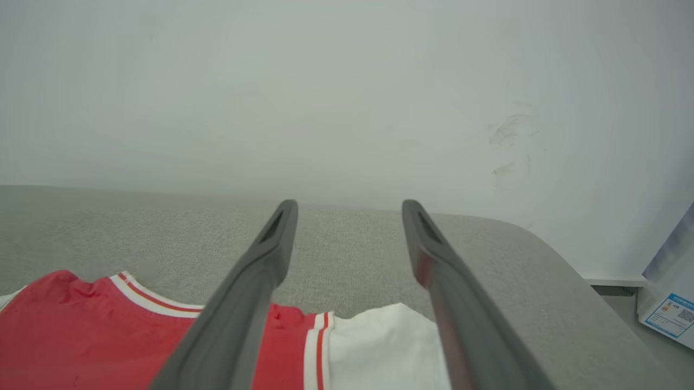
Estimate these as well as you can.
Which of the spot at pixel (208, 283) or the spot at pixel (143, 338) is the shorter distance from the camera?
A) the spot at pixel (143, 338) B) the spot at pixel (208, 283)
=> A
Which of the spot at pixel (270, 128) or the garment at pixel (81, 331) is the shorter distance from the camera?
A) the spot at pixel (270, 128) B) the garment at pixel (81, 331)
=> B
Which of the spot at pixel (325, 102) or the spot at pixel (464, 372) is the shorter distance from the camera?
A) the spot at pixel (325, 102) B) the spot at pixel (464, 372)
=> B
